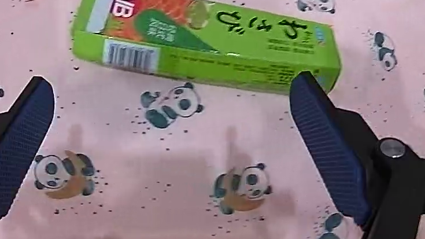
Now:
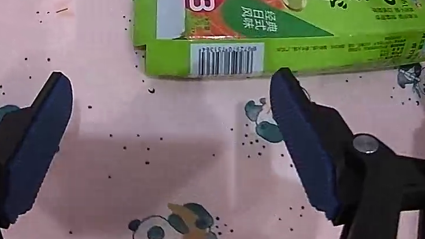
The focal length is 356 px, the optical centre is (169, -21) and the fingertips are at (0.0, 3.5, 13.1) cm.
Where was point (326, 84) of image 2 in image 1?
[216, 93]
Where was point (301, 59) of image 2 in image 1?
[190, 67]
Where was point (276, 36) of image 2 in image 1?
[170, 45]
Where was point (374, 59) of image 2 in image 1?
[261, 81]
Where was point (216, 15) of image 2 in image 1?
[130, 21]
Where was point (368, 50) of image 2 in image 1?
[253, 72]
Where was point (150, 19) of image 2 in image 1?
[85, 16]
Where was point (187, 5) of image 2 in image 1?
[111, 10]
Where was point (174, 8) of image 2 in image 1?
[102, 11]
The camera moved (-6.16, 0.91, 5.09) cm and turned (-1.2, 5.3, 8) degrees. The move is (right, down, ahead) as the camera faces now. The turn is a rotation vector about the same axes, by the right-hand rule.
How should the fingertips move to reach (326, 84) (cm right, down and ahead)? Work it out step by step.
Match in image 1: (216, 93)
Lens distortion: too large to triangulate
Estimated depth ~ 16.6 cm
Right of the camera ~ 8.1 cm
Down from the camera ~ 5.4 cm
From the fingertips = (right, down, depth) - fingertips = (8.1, 5.4, 16.6) - (0.0, 3.5, 13.1) = (8.1, 1.9, 3.5) cm
Is that point where the fingertips would close? no
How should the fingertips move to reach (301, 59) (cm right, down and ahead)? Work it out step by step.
Match in image 1: (190, 67)
Lens distortion: noticeable, but triangulation still works here
Corrected for the turn = (190, 67) rotated by (1.2, -5.3, -8) degrees = (169, 57)
Shift in x = 169 - 301 = -132 px
Pixels from centre = 169 - 169 = 0 px
Depth = (focal length * move right - pixels from centre * move ahead) / shift = (356 * (-6.16) - 0 * 5.09) / (-132) = (-2192.96 - 0) / (-132) = -2192.96 / (-132) = 16.6 cm
Right of the camera ~ 6.6 cm
Down from the camera ~ 4.0 cm
From the fingertips = (right, down, depth) - fingertips = (6.6, 4.0, 16.6) - (0.0, 3.5, 13.1) = (6.6, 0.5, 3.5) cm
Is that point where the fingertips would close? no
